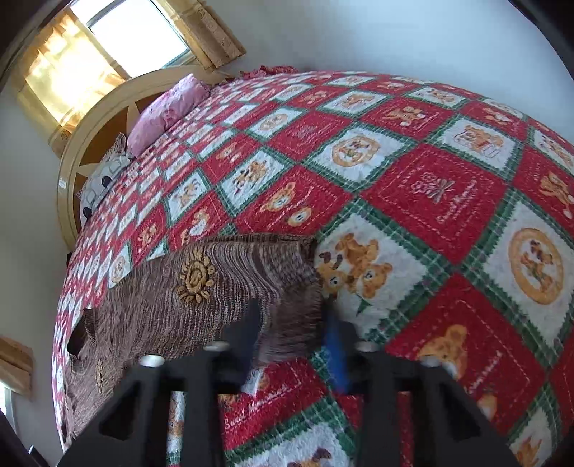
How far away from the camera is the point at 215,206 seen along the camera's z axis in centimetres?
25.8

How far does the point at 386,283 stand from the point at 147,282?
0.850 feet

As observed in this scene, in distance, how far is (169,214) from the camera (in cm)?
31.3

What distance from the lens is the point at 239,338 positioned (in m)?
0.083

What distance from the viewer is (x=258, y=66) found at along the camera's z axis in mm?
1253

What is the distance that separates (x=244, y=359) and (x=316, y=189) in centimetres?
15.4

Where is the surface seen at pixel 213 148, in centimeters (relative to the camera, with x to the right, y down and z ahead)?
(-14.2, -18.3, 36.9)

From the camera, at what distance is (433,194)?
13.0 centimetres

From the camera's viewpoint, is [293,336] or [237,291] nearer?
[293,336]

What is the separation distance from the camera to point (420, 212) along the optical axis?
0.129 meters

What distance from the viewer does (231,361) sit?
0.073 meters

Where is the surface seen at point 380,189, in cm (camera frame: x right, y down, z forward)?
(7.1, -4.4, 15.7)

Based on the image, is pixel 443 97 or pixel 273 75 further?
pixel 273 75

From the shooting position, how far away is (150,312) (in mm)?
195

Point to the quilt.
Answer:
[412, 200]

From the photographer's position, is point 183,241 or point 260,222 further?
point 183,241

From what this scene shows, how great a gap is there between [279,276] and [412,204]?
0.105 m

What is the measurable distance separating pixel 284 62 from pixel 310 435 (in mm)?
2005
